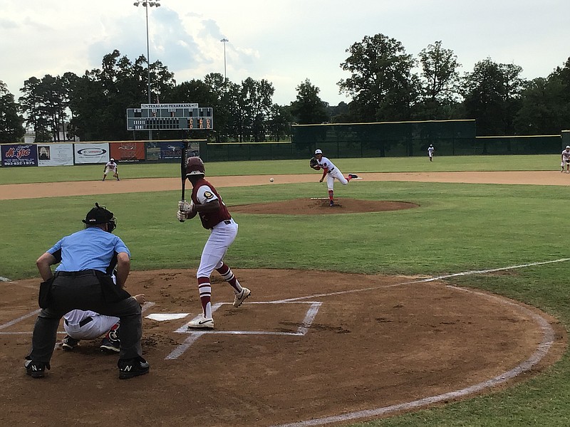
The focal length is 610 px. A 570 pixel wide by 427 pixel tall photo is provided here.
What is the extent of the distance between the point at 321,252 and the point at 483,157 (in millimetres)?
53272

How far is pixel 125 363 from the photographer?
5.62m

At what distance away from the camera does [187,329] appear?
7.26 meters

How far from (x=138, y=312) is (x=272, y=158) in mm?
63237

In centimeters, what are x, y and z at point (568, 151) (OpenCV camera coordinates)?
(1798, -390, 3888)

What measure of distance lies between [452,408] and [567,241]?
9347 millimetres

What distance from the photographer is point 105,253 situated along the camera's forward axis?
18.9ft

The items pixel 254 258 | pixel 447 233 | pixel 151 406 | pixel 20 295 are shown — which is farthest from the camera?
pixel 447 233

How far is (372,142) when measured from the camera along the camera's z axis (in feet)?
217

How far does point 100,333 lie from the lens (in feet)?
20.4

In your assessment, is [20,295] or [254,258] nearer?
[20,295]

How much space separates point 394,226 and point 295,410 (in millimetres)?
11361

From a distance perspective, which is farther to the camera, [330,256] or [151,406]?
[330,256]

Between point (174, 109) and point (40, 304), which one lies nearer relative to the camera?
point (40, 304)

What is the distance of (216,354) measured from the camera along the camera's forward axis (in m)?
6.33

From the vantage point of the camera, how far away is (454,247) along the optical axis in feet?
41.3

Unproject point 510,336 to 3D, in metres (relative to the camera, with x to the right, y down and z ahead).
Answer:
(2.47, 1.35, 6.72)

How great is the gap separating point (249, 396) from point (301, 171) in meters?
41.2

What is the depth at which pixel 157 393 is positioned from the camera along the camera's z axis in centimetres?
525

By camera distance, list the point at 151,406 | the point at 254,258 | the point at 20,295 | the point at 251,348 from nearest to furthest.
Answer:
1. the point at 151,406
2. the point at 251,348
3. the point at 20,295
4. the point at 254,258

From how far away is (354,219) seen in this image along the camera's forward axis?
1742 cm

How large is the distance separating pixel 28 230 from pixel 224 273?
1070cm

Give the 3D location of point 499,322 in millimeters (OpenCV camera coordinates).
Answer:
(2554, 1300, 7297)
